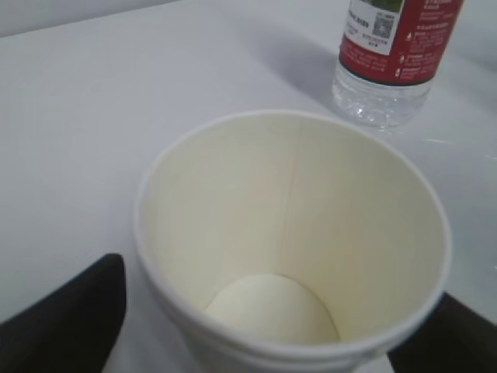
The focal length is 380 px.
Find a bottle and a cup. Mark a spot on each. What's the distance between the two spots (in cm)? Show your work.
Bottle: pixel (396, 39), depth: about 21.8 cm
Cup: pixel (269, 299), depth: about 15.9 cm
Offset across the image: about 14.9 cm
Depth offset = 21.8 - 15.9 = 5.9 cm
Total distance = sqrt(offset across the image^2 + depth offset^2) = sqrt(14.9^2 + 5.9^2) = 16.0 cm
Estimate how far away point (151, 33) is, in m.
0.362
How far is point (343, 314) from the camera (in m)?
0.145
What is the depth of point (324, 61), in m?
0.331
